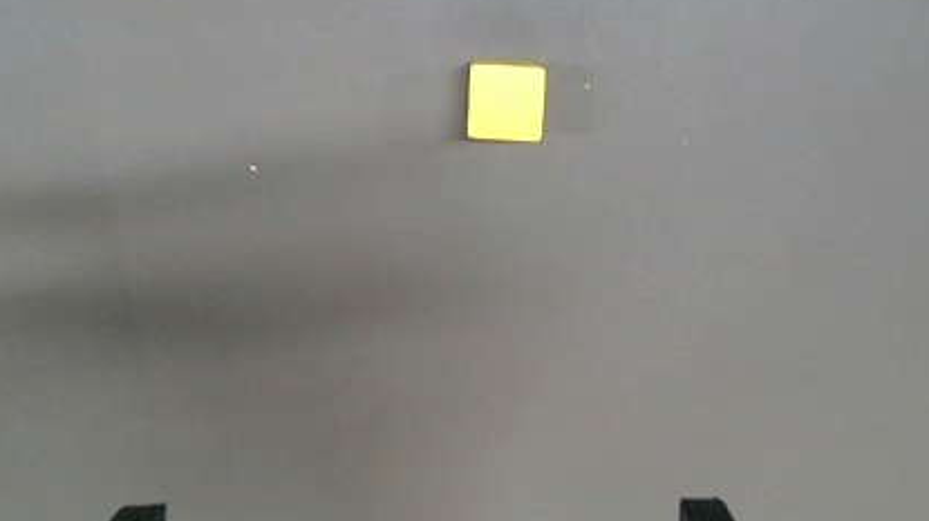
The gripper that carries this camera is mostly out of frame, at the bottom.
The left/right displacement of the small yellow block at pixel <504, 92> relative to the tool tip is 2.9 centimeters right.
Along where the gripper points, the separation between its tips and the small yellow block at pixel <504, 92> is 41.7 centimeters.
